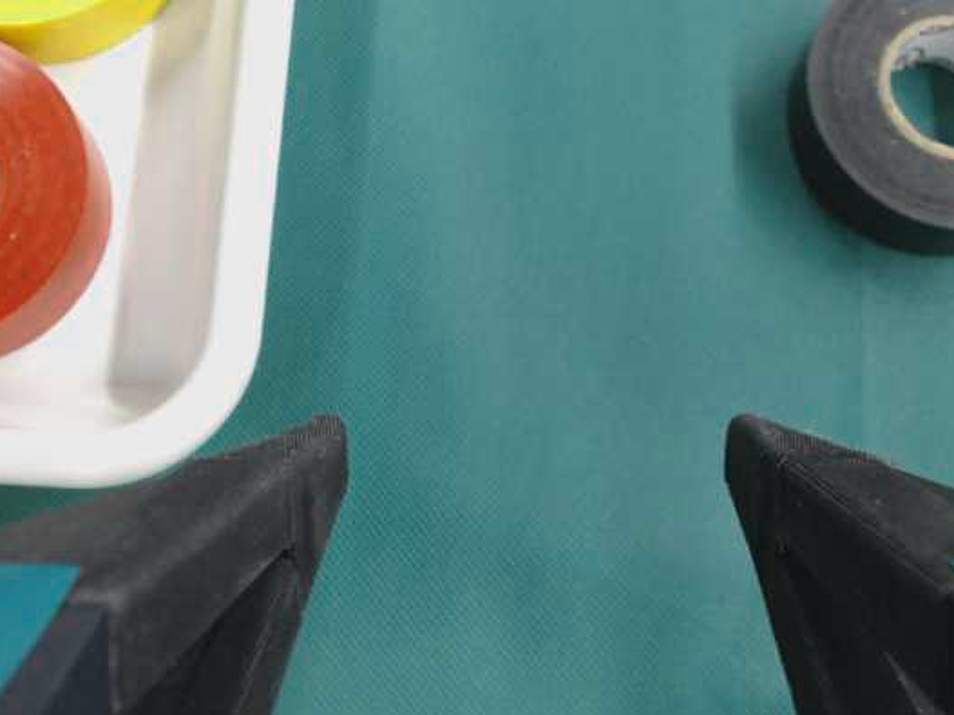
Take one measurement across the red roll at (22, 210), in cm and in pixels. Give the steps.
Real size ~ 6.5 cm
Edges: (22, 57), (22, 344)
Size in pixels = 344 - 57 = 287 px
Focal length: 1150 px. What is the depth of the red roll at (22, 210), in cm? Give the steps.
Depth = focal length * real size / size in pixels = 1150 * 6.5 / 287 = 26.0 cm
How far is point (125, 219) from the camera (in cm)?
27.0
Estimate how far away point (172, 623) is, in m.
0.10
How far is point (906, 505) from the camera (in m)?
0.12
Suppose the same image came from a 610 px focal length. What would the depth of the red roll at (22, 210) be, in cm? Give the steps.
Depth = focal length * real size / size in pixels = 610 * 6.5 / 287 = 13.8 cm
